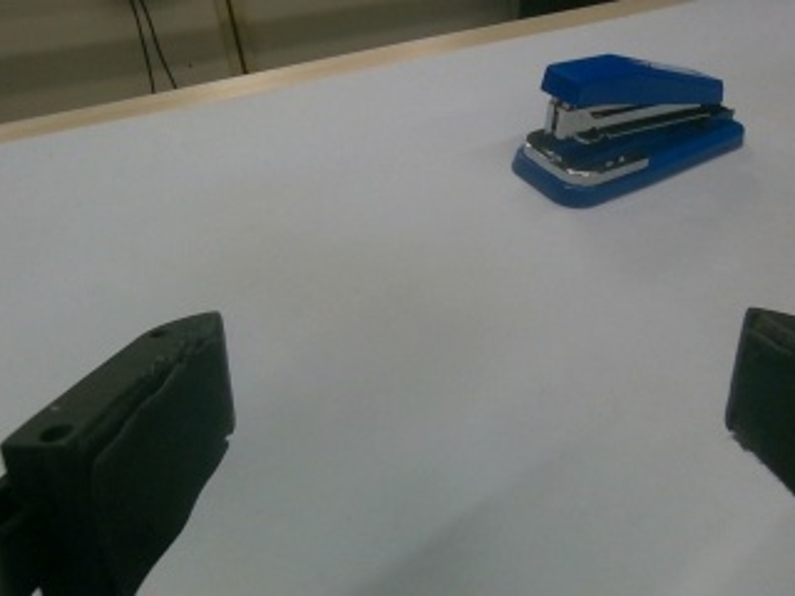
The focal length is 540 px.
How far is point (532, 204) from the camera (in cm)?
26.8
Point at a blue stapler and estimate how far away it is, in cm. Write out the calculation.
Location: (639, 117)
Endpoints: (515, 158), (714, 79)
Apparent span = √((714 − 515)² + (158 − 79)²) = 214 px
True span ≈ 11.3 cm
Distance from the camera = focal length × true span / apparent span = 540 × 11.3 / 214 = 28.5 cm
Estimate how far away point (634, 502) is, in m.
0.156
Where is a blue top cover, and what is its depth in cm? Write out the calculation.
Location: (609, 80)
Endpoints: (631, 57), (632, 102)
Apparent span = √((632 − 631)² + (102 − 57)²) = 45 px
True span ≈ 2.1 cm
Distance from the camera = focal length × true span / apparent span = 540 × 2.1 / 45 = 25.2 cm
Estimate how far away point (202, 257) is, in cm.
24.3
